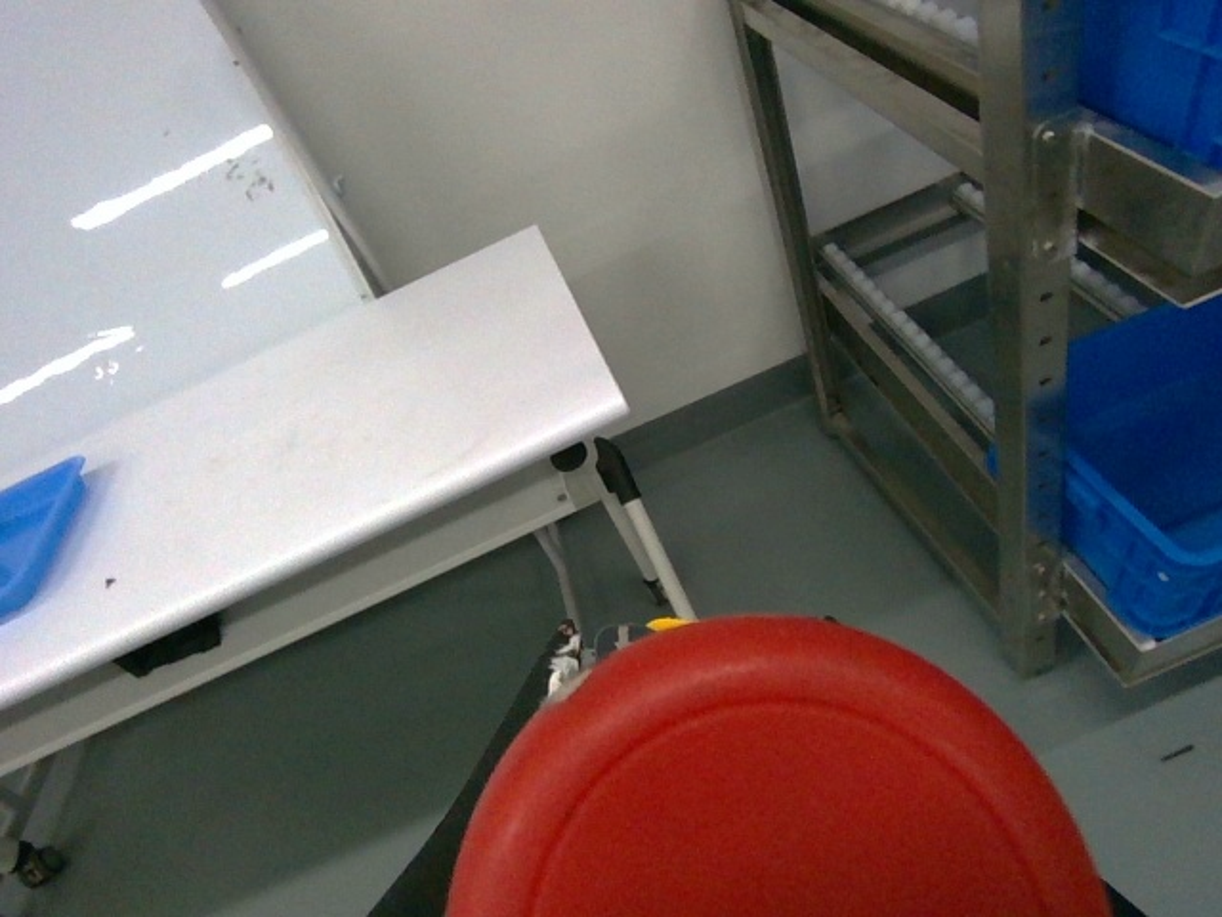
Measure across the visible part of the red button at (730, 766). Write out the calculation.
Physical size ≈ 4.5 cm
Edges: (497, 766), (1039, 766)
Apparent size = 1039 - 497 = 542 px
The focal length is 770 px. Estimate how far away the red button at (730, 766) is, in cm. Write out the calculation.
Distance = focal length * physical size / apparent size = 770 * 4.5 / 542 = 6.4 cm
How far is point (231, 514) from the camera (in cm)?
75.6
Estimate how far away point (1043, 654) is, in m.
1.05
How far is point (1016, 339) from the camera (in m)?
0.73
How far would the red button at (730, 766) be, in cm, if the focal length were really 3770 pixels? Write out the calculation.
Distance = focal length * physical size / apparent size = 3770 * 4.5 / 542 = 31.3 cm
